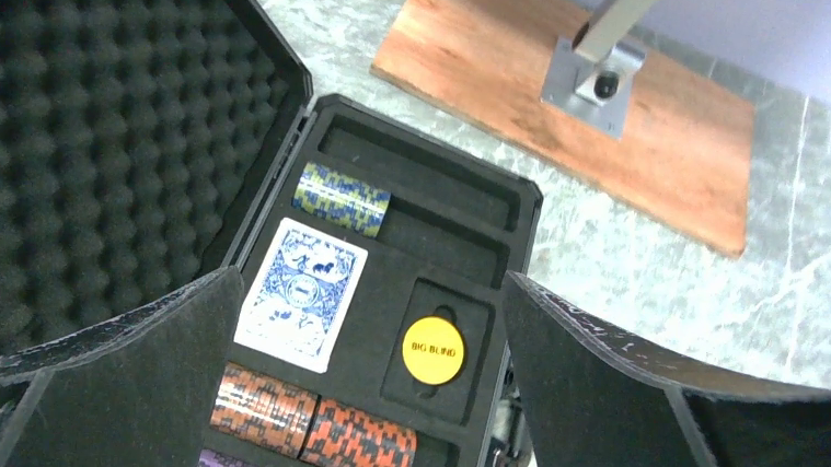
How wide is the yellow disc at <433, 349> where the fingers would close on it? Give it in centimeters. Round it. 5 centimeters
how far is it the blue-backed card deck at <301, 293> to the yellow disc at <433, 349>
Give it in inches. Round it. 4 inches
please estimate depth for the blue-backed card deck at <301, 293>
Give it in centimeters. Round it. 32 centimeters
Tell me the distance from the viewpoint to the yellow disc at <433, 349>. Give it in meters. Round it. 0.35 meters
